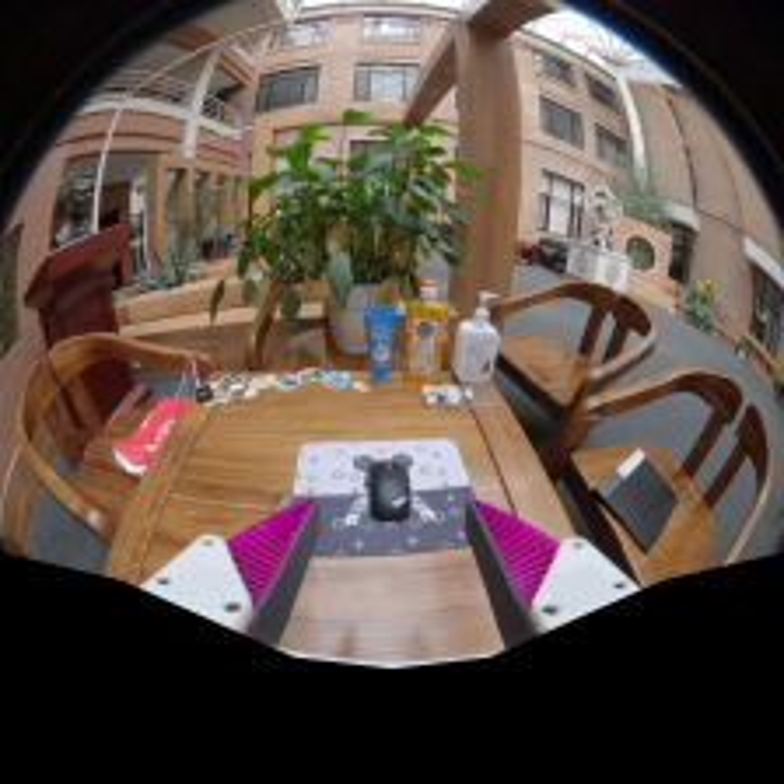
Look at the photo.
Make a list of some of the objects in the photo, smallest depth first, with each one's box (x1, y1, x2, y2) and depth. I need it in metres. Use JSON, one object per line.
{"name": "black computer mouse", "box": [368, 462, 410, 522], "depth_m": 0.383}
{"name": "gray mouse pad", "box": [294, 438, 472, 556], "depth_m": 0.439}
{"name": "orange liquid bottle", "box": [402, 280, 448, 385], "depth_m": 0.573}
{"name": "blue tube", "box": [364, 308, 396, 385], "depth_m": 0.593}
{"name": "white pump bottle", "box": [452, 290, 500, 385], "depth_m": 0.607}
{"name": "small sticker", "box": [322, 371, 350, 388], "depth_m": 0.661}
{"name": "red bag", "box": [112, 399, 189, 476], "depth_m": 0.701}
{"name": "wooden chair", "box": [490, 284, 658, 420], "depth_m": 1.059}

